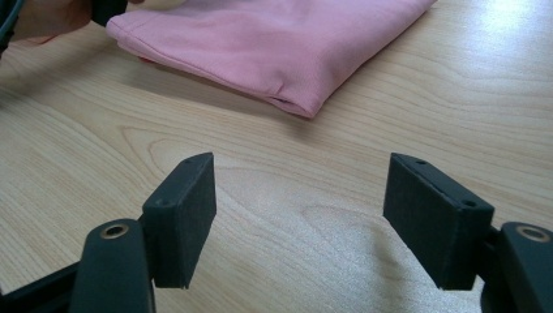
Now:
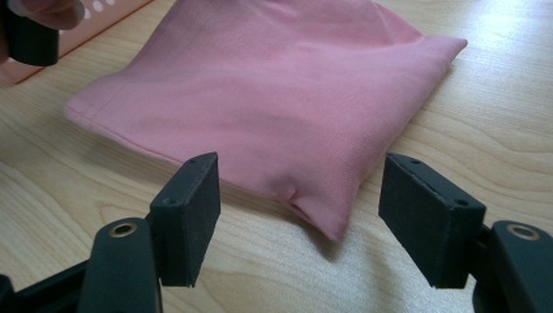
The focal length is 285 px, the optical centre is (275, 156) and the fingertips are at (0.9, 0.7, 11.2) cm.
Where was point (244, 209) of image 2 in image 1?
[243, 111]
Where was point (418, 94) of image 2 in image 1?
[390, 26]
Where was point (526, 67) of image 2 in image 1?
[498, 18]
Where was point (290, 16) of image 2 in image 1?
out of view
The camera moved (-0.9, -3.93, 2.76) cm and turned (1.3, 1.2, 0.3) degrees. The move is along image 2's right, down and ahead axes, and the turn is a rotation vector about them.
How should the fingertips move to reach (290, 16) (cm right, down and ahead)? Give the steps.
Match in image 1: out of view, so can't triangulate
Estimated depth ≈ 20.6 cm
Right of the camera = (x - centre x) × depth / focal length = (290 - 275) × 20.6 / 285 = 1.1 cm
Down from the camera = (y - centre y) × depth / focal length = (16 - 156) × 20.6 / 285 = -10.1 cm
Offset = (right, down, depth) - fingertips = (1.1, -10.1, 20.6) - (0.9, 0.7, 11.2) = (0.2, -10.8, 9.4) cm
Would closing now pinch that exact spot? no
